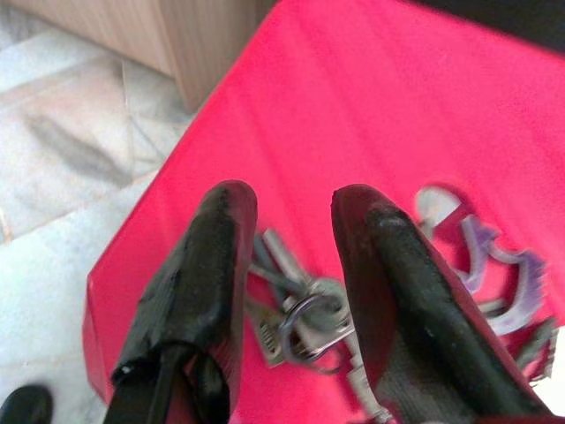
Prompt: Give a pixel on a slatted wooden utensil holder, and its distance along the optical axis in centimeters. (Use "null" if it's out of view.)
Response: null

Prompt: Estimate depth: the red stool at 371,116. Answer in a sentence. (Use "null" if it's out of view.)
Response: Along the camera's viewing axis, the red stool at 371,116 is 17.7 centimeters out.

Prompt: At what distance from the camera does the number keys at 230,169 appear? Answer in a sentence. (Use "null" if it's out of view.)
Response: null

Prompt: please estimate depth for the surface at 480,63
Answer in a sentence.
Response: Relative to the camera, the surface at 480,63 sits at a depth of 18.8 centimeters.

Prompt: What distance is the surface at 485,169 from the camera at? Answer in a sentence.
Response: In camera coordinates, the surface at 485,169 has a depth of 16.5 centimeters.

